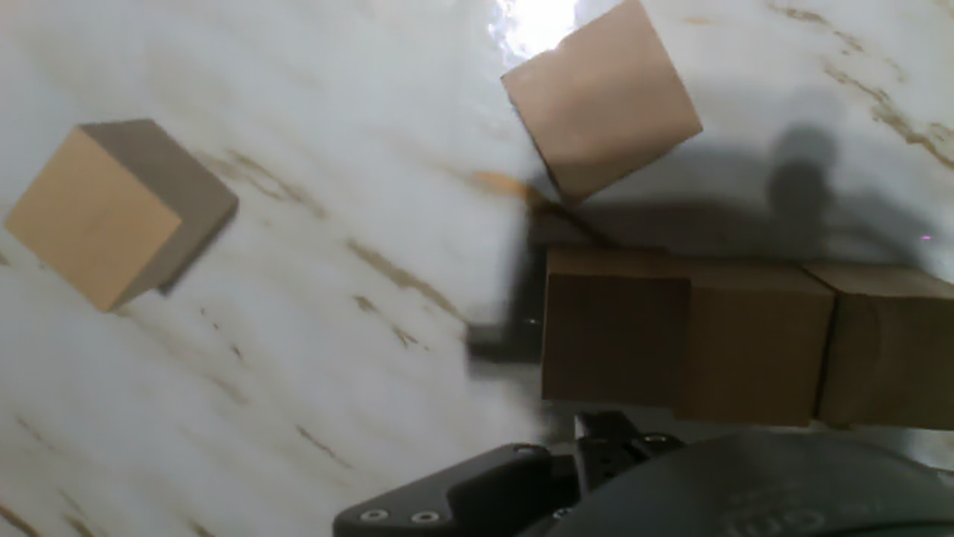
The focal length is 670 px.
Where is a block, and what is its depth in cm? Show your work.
Location: (121, 211)
Endpoints: (61, 274), (177, 145)
Size in the image = √((177 − 61)² + (274 − 145)²) = 173 px
True size ≈ 7.9 cm
Depth = focal length × true size ÷ size in the image = 670 × 7.9 ÷ 173 = 30.6 cm
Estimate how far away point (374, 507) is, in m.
0.110
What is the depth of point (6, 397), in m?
0.382
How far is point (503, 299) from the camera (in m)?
0.346
